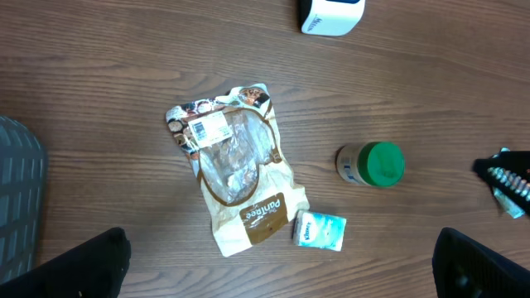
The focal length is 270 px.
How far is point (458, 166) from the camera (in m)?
0.532
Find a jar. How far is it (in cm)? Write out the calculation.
Pixel: (370, 162)
Endpoints: (336, 164), (404, 164)
Size in pixels = 404 - 336 = 68 px
Real size: about 10.0 cm
Distance = focal length * real size / size in pixels = 270 * 10.0 / 68 = 39.7 cm
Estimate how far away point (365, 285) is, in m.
0.464
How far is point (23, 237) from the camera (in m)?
0.273
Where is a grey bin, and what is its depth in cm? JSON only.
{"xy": [22, 152], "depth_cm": 25.3}
